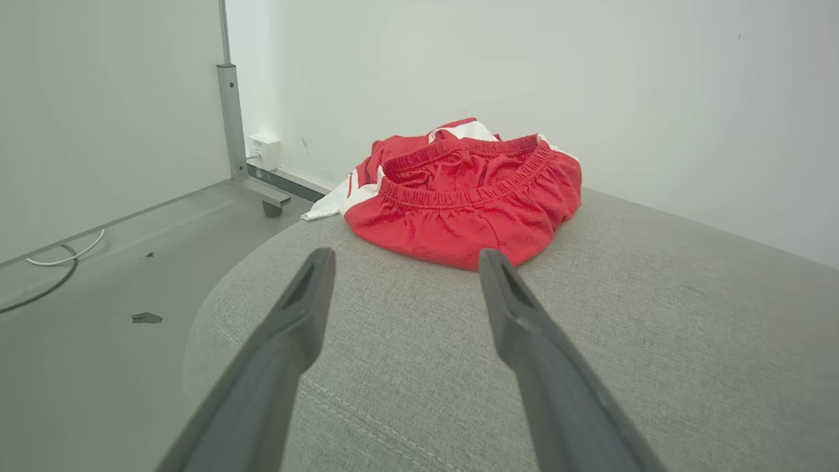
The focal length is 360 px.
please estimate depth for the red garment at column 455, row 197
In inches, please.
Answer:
13.1in
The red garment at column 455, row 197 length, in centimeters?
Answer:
23.8cm
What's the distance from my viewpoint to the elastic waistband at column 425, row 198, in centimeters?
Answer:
34.1cm
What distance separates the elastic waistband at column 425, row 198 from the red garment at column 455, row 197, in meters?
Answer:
0.028m
